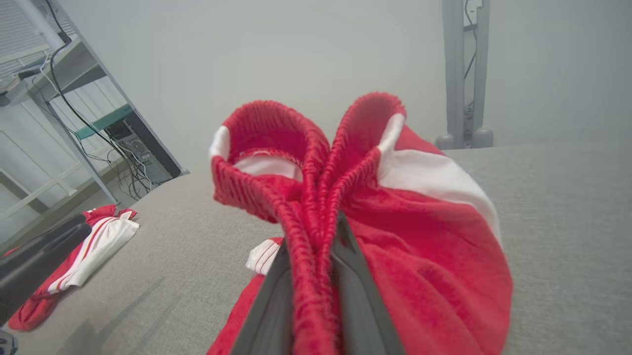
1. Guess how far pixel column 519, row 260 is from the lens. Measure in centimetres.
16.6 centimetres
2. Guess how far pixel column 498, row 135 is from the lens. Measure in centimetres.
53.5 centimetres
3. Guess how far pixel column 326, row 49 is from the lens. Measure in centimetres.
53.5 centimetres
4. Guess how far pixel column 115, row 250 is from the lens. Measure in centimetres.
37.6 centimetres
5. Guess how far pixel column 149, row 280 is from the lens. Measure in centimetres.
28.8 centimetres
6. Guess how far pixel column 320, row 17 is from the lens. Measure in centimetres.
49.7 centimetres
